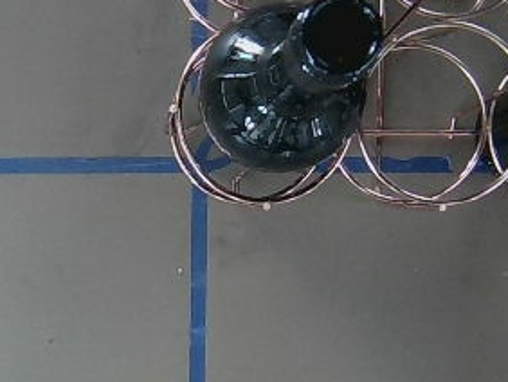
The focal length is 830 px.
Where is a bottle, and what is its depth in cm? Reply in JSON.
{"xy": [287, 67], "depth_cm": 28.8}
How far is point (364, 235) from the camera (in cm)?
51.9
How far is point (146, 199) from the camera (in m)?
0.515
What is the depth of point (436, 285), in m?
0.523
